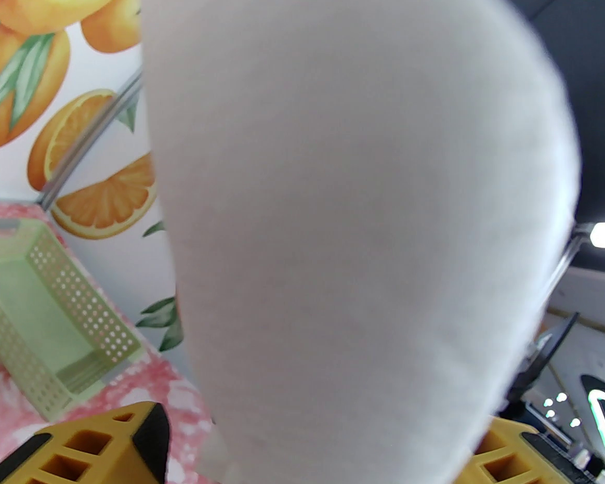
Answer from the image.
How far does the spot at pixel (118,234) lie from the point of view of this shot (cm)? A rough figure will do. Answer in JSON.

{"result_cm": 70}

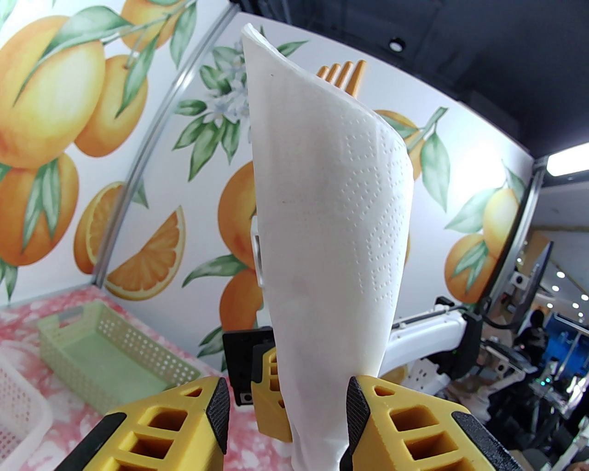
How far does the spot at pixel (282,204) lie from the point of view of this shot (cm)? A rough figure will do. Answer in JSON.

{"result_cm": 9}

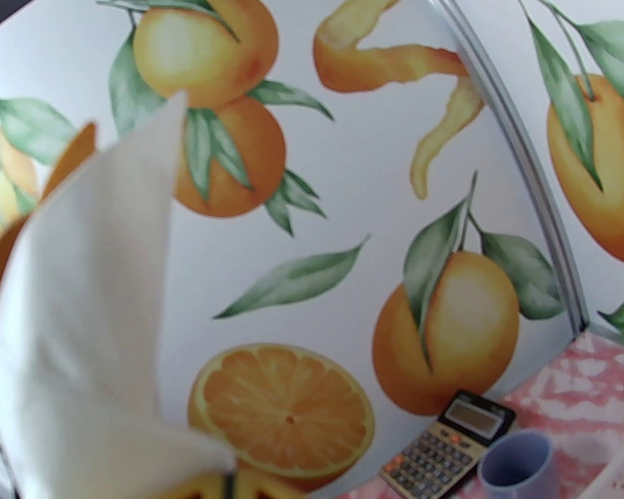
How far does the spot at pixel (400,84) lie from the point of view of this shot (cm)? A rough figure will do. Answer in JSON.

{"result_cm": 68}

